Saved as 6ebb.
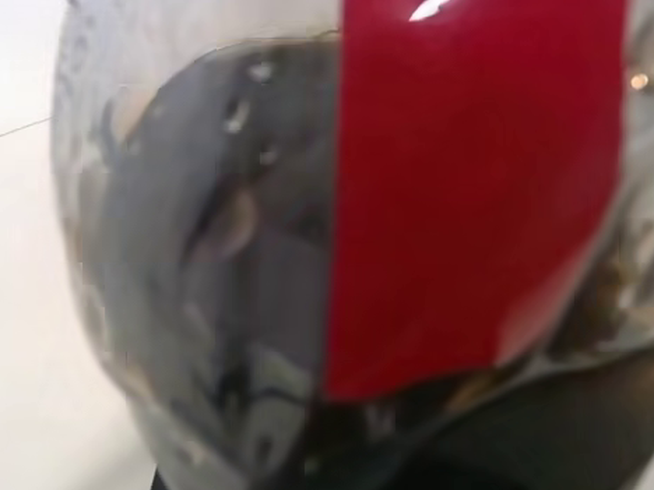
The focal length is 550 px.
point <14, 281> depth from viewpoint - 0.19 m.
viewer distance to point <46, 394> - 0.16 m.
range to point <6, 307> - 0.18 m.
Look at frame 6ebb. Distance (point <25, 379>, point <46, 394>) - 0.01 m.
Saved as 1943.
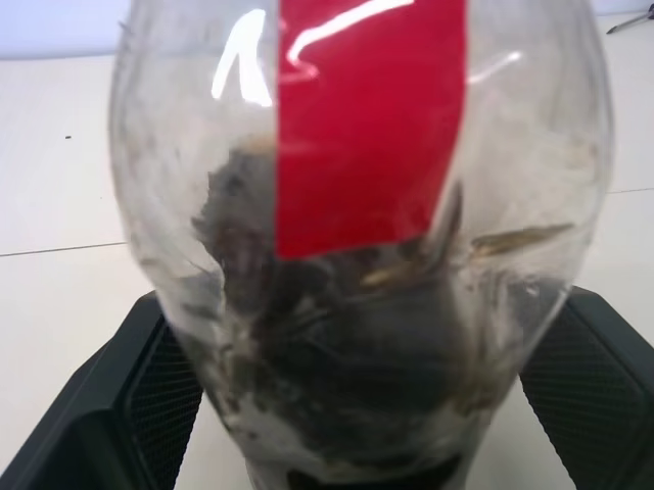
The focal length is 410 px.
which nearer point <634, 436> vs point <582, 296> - Point <634, 436>.
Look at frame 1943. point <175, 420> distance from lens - 0.07 m.
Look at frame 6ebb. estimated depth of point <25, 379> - 0.16 m.
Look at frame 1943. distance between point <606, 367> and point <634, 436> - 0.01 m.
